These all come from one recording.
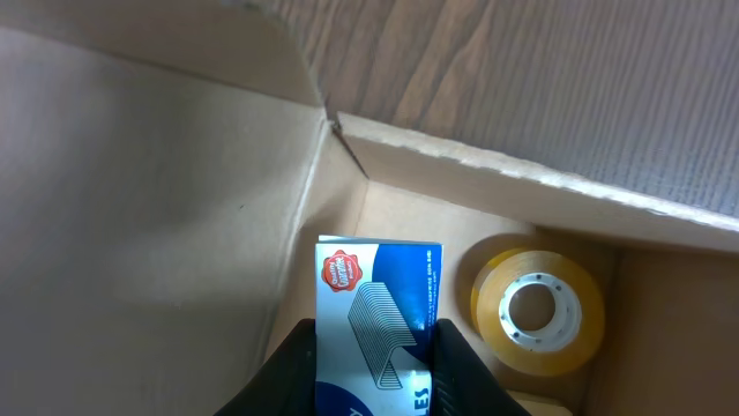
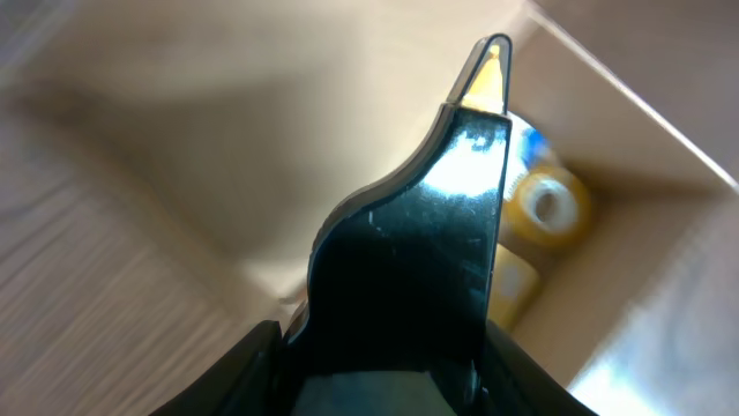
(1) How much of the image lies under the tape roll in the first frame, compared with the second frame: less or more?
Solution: less
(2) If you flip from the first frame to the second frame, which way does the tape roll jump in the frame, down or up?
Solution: up
